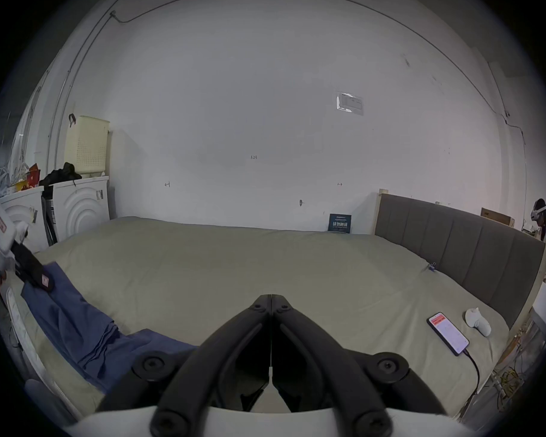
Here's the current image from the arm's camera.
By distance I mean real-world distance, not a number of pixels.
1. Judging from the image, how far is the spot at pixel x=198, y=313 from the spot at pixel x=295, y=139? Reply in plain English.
About 1.087 m apart.
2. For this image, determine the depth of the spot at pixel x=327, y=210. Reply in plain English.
That's 1.162 m.
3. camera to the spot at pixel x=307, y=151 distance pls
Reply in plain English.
Looks like 1.071 m.
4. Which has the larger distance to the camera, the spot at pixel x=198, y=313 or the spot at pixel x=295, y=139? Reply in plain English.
It's the spot at pixel x=295, y=139.
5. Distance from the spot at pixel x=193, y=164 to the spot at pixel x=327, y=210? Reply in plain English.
Approximately 0.997 m.
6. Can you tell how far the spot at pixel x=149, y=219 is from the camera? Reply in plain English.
1.084 m from the camera.
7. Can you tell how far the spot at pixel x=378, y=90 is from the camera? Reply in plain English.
The camera is 0.953 m from the spot at pixel x=378, y=90.
